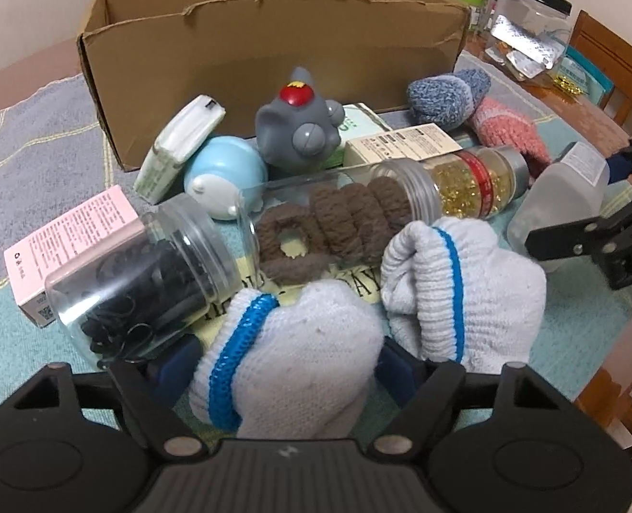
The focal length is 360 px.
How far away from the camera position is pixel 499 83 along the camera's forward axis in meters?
0.357

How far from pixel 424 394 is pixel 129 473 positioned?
0.221 feet

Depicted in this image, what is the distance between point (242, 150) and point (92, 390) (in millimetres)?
132

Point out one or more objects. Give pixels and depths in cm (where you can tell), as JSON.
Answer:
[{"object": "blue band", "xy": [229, 366]}, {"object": "blue toy", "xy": [225, 174], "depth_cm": 16.6}, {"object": "open cardboard box", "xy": [272, 54], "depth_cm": 19.2}, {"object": "grey toy", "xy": [297, 126], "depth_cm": 16.1}]

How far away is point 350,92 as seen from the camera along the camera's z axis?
0.244m

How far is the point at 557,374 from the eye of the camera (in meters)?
0.151

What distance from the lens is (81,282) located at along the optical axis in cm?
11.8

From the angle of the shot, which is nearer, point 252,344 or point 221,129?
point 252,344

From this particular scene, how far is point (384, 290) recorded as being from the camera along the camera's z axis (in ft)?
0.488

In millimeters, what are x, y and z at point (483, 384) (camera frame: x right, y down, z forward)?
(47, 36, 88)

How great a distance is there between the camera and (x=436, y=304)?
0.126 meters

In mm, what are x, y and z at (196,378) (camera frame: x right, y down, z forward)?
(-43, 44, 119)

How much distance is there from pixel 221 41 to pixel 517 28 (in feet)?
1.432

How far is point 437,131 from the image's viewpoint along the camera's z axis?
228 mm

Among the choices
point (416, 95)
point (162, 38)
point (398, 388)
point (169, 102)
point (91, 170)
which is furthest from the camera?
point (416, 95)

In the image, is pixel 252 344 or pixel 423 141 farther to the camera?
pixel 423 141

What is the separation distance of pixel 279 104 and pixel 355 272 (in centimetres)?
8.6

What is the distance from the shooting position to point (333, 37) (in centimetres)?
19.7
